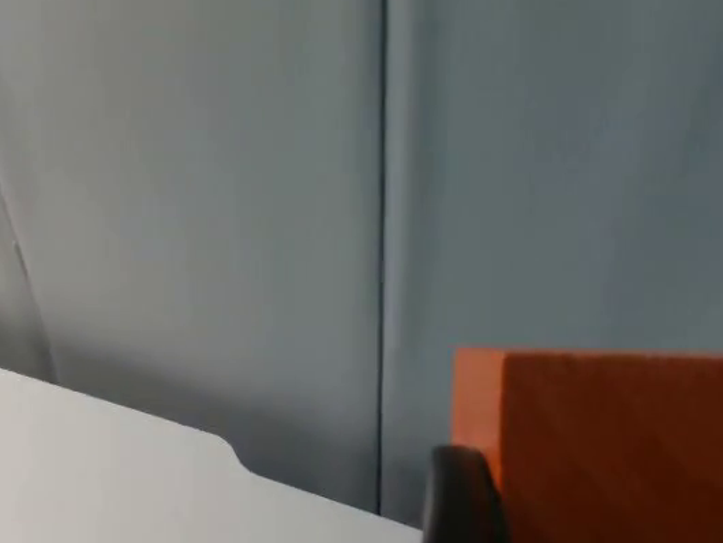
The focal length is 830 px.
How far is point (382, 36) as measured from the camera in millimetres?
557

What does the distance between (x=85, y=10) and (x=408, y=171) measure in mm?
278

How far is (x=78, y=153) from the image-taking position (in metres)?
0.729

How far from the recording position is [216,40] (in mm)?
611

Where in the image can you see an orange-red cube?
[625, 467]

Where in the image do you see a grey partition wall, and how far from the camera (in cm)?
(176, 179), 70.1 cm

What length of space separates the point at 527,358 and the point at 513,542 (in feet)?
0.075

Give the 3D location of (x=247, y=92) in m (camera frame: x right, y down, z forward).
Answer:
(-0.085, -0.135, 0.625)

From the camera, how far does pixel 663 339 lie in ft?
1.977

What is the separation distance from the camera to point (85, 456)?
2.594ft

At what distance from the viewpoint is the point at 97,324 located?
86.0 centimetres

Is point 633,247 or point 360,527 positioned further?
point 360,527

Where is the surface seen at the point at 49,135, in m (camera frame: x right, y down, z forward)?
(-0.274, -0.119, 0.730)

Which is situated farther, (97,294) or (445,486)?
(97,294)

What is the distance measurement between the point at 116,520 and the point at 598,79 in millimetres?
538

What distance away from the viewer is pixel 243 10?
0.589m

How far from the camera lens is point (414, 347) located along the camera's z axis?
70.1 cm

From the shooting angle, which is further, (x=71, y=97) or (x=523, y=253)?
(x=71, y=97)

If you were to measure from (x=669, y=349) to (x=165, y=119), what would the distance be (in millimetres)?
423
